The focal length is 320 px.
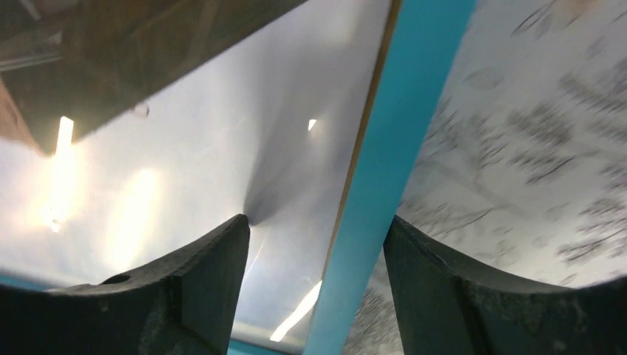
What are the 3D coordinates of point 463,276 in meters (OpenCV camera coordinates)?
(0.035, 0.023, 0.075)

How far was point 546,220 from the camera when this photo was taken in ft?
0.45

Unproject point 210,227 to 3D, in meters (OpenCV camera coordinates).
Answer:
(-0.057, 0.025, 0.171)

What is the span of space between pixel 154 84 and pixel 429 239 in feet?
0.40

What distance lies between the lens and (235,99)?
0.13m

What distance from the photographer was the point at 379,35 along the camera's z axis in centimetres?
11.1

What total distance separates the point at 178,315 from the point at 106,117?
108 millimetres

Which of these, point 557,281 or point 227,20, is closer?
point 227,20

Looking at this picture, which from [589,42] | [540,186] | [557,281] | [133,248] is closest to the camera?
[589,42]

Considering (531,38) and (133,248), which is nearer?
(531,38)

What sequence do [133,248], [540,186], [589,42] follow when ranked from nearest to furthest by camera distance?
[589,42] → [540,186] → [133,248]

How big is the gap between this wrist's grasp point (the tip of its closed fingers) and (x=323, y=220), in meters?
0.01

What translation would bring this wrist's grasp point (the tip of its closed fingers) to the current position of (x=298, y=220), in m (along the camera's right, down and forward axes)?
(-0.008, 0.001, 0.011)

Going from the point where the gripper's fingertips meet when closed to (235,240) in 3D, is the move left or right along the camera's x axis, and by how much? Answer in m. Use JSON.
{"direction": "left", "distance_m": 0.031}

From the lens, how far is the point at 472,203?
5.51 inches

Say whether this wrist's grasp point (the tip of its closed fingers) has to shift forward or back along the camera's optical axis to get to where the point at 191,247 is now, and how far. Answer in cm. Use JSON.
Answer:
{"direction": "back", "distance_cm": 4.8}

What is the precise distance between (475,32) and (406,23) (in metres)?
0.03

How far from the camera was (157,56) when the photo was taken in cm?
12.4

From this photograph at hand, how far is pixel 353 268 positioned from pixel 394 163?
0.177ft

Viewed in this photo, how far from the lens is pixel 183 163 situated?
151 mm

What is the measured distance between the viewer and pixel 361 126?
126mm

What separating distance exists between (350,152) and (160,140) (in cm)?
8.6

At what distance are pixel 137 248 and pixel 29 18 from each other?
12.0cm

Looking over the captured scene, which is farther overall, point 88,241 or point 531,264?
point 88,241

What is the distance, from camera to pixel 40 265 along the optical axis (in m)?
0.20

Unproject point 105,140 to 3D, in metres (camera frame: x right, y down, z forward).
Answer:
(-0.099, -0.019, 0.149)

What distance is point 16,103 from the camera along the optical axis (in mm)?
145
